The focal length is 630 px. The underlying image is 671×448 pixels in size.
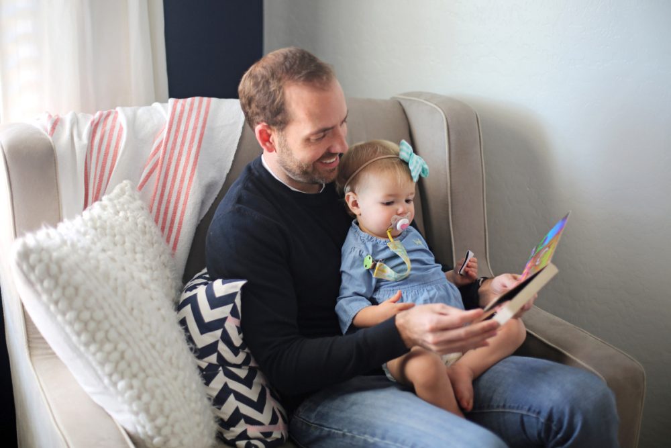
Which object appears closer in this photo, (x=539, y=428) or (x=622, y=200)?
(x=539, y=428)

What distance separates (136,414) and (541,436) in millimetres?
745

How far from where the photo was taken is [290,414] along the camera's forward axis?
1312 millimetres

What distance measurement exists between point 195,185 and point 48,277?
1.87ft

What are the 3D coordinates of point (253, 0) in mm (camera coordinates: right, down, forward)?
(-300, -814, 2279)

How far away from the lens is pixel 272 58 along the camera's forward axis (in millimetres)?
1319

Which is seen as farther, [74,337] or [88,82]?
[88,82]

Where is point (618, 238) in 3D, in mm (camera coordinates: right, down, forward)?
(756, 38, 1668)

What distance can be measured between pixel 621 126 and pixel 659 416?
80 cm

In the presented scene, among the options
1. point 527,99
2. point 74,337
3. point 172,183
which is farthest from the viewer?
point 527,99

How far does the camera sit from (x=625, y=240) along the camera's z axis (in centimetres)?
166

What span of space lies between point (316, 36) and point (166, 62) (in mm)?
562

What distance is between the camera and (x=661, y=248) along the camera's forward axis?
1604 mm

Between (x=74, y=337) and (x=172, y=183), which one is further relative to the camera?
(x=172, y=183)

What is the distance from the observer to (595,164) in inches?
65.8

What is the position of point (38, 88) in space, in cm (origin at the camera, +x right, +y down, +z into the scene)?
(-75, -34, 159)

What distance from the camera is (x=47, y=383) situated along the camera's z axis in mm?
1136

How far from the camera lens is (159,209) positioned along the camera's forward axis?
57.1 inches

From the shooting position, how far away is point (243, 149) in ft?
5.08

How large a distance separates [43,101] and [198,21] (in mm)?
692

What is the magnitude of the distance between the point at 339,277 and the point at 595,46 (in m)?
0.90

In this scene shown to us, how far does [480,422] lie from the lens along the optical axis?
49.8 inches

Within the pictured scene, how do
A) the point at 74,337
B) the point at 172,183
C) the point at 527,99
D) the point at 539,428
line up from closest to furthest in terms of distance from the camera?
1. the point at 74,337
2. the point at 539,428
3. the point at 172,183
4. the point at 527,99
